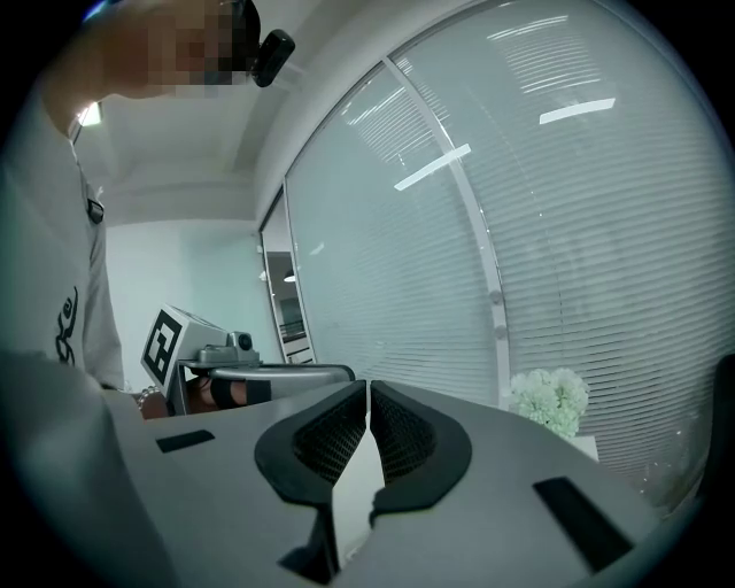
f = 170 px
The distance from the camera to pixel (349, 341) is 78 cm.
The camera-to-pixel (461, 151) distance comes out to 38 cm.
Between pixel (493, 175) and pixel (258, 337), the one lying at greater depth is pixel (258, 337).
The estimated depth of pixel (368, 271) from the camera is 66 cm.
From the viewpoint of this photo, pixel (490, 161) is 34 cm away.
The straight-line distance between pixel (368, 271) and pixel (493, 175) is 51 cm.
